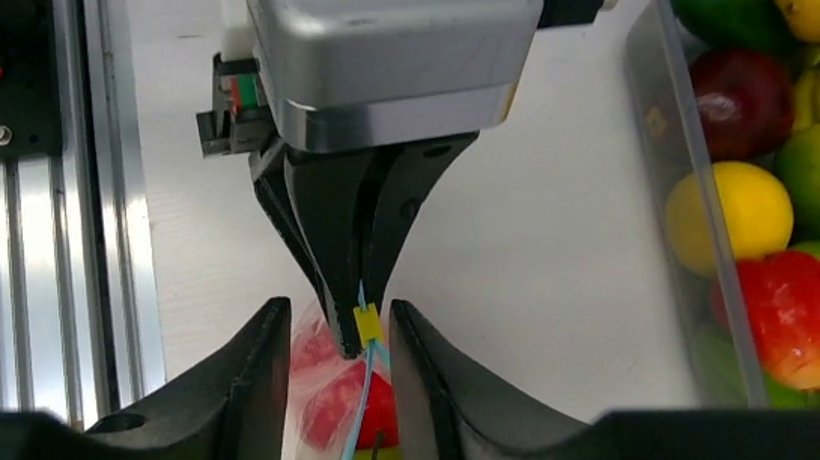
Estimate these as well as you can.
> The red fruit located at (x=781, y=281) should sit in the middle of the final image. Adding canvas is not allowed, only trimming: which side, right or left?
Left.
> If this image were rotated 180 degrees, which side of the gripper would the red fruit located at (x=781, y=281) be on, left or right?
Left.
